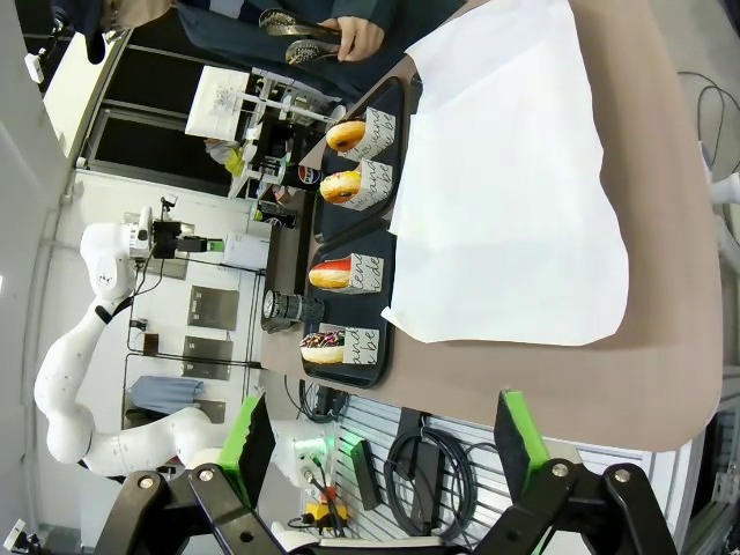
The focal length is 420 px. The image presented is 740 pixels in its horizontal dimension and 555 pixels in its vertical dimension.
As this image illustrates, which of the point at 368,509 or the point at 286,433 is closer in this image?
the point at 368,509

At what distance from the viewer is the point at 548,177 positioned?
36.4 cm

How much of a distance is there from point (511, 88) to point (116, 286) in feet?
2.674

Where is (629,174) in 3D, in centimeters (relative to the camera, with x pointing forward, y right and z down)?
(30.6, 23.0, -10.1)

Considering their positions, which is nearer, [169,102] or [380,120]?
[380,120]

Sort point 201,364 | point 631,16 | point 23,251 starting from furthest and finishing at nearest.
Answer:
point 201,364 > point 23,251 > point 631,16

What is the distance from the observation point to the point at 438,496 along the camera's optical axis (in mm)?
642

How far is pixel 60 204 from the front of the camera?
102.96 inches

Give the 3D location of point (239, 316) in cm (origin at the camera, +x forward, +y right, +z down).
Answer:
(372.7, -112.8, 23.3)

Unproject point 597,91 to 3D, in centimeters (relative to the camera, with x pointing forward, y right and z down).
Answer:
(33.6, 22.7, -19.4)

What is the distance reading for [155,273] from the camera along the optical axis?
3.283 metres

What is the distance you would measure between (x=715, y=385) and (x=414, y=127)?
48.7 cm

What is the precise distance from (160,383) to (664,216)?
366.8 centimetres

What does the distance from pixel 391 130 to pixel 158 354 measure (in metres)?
3.297

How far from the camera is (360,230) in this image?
28.47 inches

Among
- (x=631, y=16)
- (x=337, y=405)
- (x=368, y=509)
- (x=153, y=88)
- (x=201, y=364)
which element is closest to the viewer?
(x=631, y=16)

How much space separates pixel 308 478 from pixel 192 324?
286.8 cm

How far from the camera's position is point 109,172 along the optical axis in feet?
9.269

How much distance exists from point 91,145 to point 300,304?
2.963m

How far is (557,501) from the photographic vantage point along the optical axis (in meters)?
0.081

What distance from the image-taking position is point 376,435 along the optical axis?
0.835 metres

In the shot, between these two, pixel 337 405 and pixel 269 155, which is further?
pixel 269 155

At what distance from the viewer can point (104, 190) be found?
9.416 feet
